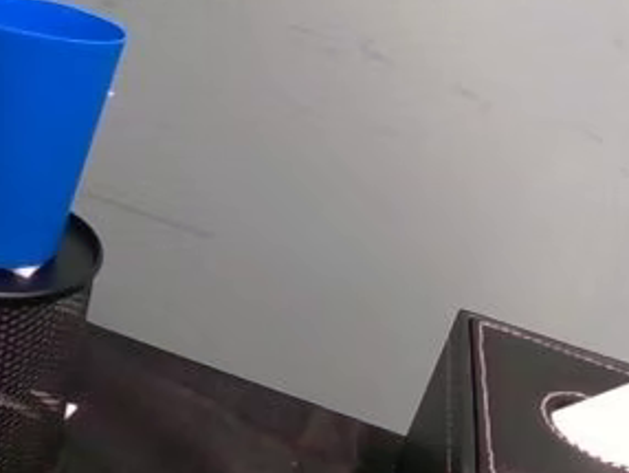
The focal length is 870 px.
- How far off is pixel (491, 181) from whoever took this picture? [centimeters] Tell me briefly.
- Measured from the camera, pixel (491, 181) is 65.7 cm away.
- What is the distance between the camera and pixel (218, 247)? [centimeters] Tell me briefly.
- The depth of pixel (218, 247) is 71.6 cm.
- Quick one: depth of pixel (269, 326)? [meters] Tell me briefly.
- Looking through the camera, pixel (269, 326) is about 0.733 m away.
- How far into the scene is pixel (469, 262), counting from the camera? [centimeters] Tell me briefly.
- Pixel (469, 262) sits 68.2 cm from the camera.
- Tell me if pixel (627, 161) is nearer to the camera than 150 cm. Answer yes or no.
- yes
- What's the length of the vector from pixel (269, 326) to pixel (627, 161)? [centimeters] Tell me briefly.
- The real-world distance between pixel (269, 326) and pixel (627, 161) is approximately 30.7 cm.
